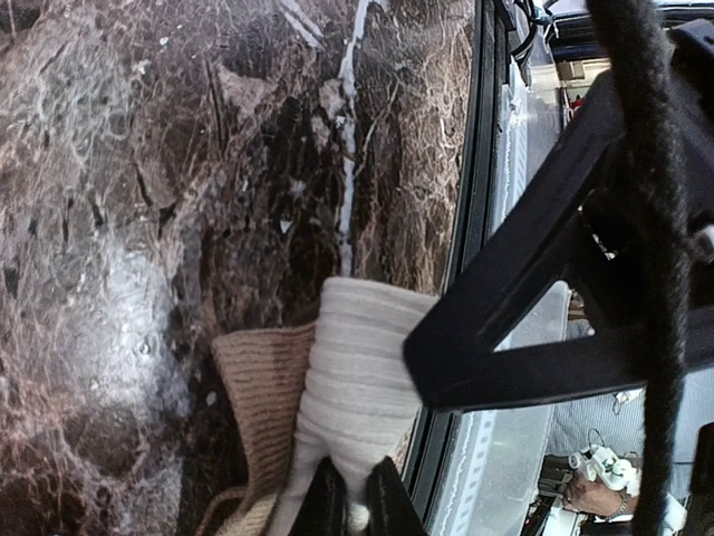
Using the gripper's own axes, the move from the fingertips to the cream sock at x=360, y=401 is 0.1 cm right, 2.5 cm up and 0.0 cm back.
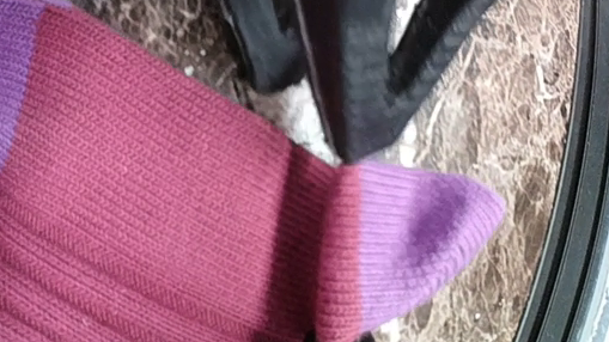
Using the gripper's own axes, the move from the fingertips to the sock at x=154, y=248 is 3.9 cm left, 2.9 cm up and 0.0 cm back.
